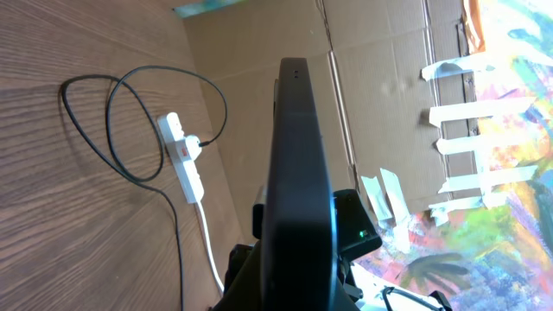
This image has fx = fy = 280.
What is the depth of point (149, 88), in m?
0.584
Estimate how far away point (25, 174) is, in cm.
28.3
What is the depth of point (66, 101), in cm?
35.4
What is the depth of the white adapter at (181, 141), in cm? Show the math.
True size ≈ 20.2 cm
Endpoints: (170, 112), (202, 195)
Size in pixels = √((202 - 170)² + (195 - 112)²) = 89 px
Depth = focal length × true size / size in pixels = 280 × 20.2 / 89 = 63.6 cm
